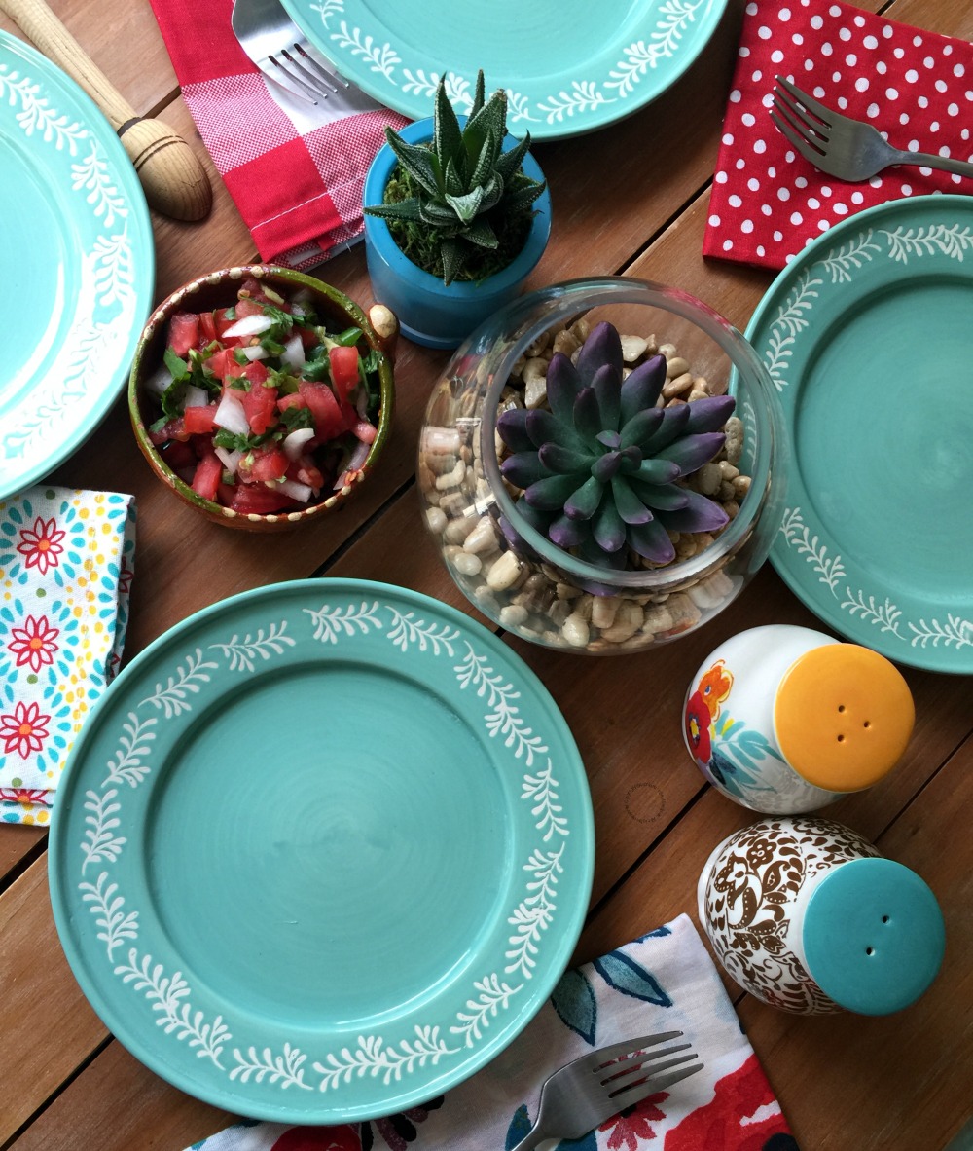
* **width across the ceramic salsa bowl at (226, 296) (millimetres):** 120
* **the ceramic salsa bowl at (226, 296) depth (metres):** 0.649
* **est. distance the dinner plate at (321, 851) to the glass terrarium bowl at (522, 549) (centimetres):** 17.6
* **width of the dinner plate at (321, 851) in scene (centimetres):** 24.4
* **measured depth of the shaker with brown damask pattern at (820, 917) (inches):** 24.0
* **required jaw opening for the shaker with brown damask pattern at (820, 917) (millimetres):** 79
